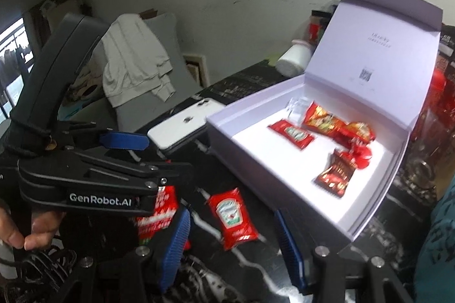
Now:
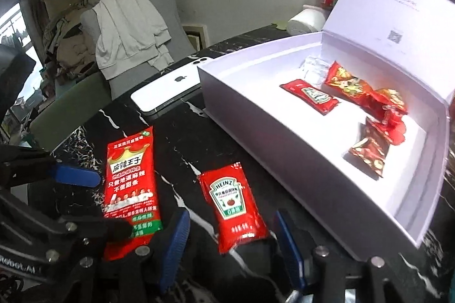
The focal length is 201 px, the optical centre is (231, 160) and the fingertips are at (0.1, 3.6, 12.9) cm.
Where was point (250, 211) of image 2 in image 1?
[245, 221]
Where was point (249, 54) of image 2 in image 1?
[245, 103]
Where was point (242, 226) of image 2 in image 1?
[239, 232]
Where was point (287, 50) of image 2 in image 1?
[275, 95]
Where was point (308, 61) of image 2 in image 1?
[291, 102]
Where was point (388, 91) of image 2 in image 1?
[357, 124]
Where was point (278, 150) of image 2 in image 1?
[262, 181]
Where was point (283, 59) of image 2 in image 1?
[272, 103]
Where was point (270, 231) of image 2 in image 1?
[259, 235]
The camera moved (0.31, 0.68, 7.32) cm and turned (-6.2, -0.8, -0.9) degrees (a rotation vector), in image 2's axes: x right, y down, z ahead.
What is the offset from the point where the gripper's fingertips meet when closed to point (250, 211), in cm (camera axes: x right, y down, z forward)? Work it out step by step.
Match in image 1: (245, 221)
Lens distortion: too large to triangulate
Depth by eye ≈ 14.4 cm
Right of the camera = (x − centre x) × depth ÷ focal length = (250 − 231) × 14.4 ÷ 201 = 1.4 cm
Down from the camera = (y − centre y) × depth ÷ focal length = (211 − 160) × 14.4 ÷ 201 = 3.7 cm
Offset = (right, down, depth) − fingertips = (1.4, 3.7, 14.4) − (0.1, 3.6, 12.9) = (1.3, 0.1, 1.5) cm
Between the fingers? maybe
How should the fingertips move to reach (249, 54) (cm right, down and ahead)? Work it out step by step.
Match in image 1: (245, 103)
Lens distortion: too large to triangulate
Depth by eye ≈ 20.3 cm
Right of the camera ≈ 2.1 cm
Down from the camera ≈ -12.0 cm
Offset = (right, down, depth) − fingertips = (2.1, -12.0, 20.3) − (0.1, 3.6, 12.9) = (2.0, -15.6, 7.4) cm
Between the fingers? no
